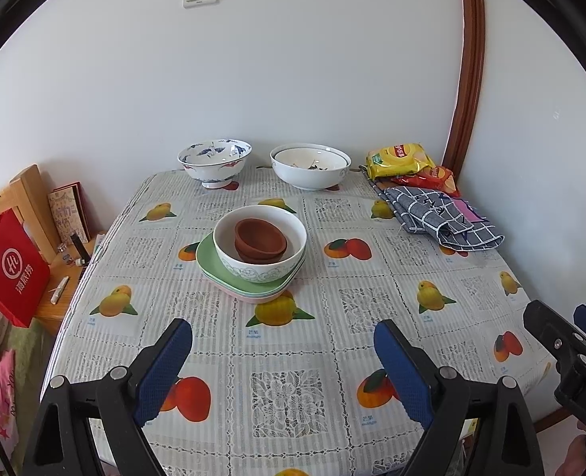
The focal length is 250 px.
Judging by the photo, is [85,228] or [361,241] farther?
[85,228]

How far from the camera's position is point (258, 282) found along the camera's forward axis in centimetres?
30.1

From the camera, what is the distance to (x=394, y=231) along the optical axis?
18.55 inches

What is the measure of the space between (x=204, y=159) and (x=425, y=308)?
0.605 meters

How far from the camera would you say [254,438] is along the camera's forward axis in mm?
185

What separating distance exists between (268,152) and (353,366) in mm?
590

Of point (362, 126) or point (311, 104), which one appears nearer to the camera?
point (311, 104)

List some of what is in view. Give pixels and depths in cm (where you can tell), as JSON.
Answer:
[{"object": "red paper bag", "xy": [5, 268]}, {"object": "blue-and-white bowl", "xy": [215, 161]}, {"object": "checked grey cloth", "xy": [439, 216]}, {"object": "table", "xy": [287, 393], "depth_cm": 22.9}, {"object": "wooden stand", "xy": [27, 200]}, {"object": "big white bowl", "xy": [310, 168]}]

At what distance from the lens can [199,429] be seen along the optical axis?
184 millimetres

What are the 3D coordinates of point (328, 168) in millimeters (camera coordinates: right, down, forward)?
(95, -185, 633)

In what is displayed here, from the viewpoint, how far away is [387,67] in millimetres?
546

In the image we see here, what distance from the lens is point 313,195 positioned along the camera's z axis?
542 millimetres

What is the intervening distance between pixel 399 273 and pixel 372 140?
18.67 inches

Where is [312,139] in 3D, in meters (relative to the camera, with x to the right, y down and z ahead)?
(0.057, -0.282, 0.666)

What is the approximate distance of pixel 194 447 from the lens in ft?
0.545

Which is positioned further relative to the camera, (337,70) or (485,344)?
(337,70)

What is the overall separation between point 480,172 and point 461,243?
384mm

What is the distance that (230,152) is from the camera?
2.016 feet
